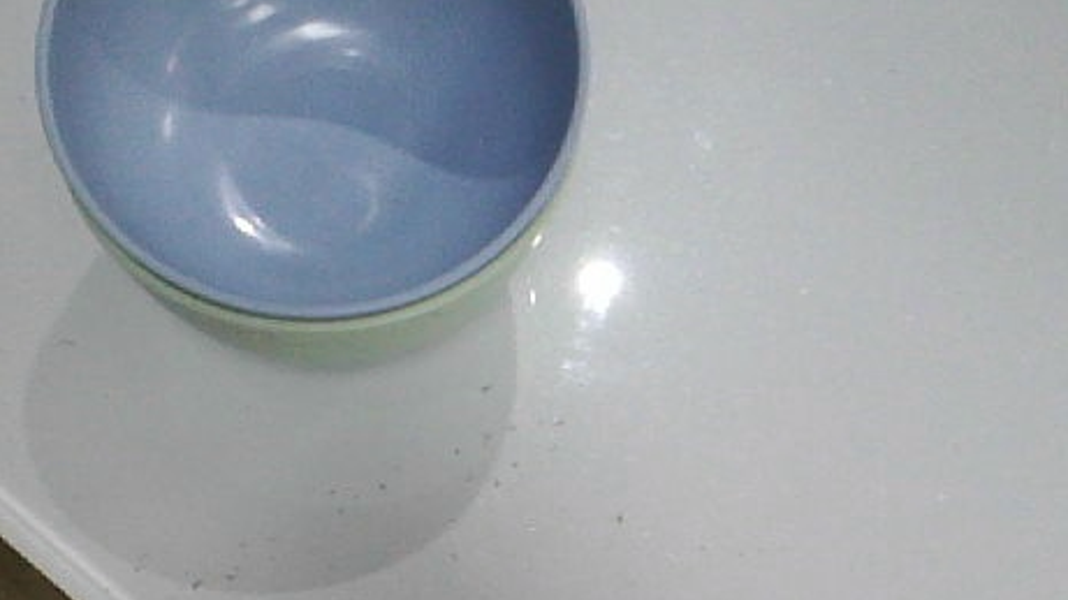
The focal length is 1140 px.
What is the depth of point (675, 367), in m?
0.33
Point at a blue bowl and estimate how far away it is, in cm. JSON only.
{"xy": [304, 133], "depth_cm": 34.1}
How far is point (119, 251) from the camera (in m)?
0.28
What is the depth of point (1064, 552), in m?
0.31
